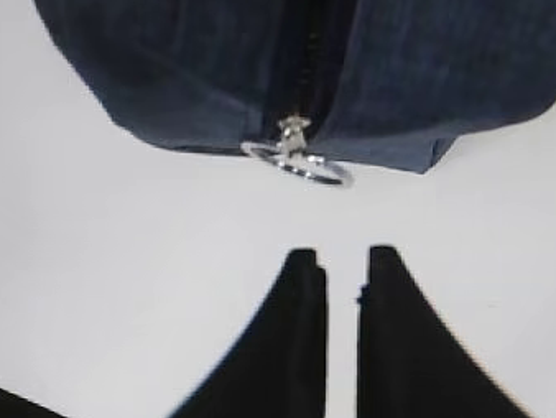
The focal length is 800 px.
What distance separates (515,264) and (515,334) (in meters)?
0.027

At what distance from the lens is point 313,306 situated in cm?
10.1

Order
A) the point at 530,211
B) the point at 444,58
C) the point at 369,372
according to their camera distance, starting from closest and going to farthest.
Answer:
the point at 369,372 → the point at 444,58 → the point at 530,211

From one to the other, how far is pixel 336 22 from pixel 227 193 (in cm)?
17.6

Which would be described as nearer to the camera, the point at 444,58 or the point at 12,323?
the point at 444,58

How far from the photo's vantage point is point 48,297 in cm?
33.6

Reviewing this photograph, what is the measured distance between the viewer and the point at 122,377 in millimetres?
333

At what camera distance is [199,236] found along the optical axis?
32.8 cm

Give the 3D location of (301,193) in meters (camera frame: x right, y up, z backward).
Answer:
(0.010, 0.006, -0.323)

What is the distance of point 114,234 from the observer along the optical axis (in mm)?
332

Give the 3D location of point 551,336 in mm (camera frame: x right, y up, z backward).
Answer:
(107, -50, -313)

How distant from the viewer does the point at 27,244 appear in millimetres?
336

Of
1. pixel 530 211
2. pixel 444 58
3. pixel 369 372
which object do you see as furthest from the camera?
pixel 530 211

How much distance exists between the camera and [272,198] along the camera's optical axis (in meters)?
0.324

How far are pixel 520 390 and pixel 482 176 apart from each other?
8.4 centimetres

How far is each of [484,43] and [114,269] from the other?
0.215 m

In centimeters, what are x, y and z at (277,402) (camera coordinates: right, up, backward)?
(0.0, -1.9, -8.1)

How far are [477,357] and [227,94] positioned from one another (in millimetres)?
192

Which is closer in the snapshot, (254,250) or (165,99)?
(165,99)

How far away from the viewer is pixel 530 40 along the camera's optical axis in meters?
0.153

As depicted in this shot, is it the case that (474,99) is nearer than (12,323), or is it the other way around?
(474,99)

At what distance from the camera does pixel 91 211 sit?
333mm

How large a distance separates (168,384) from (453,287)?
118 mm
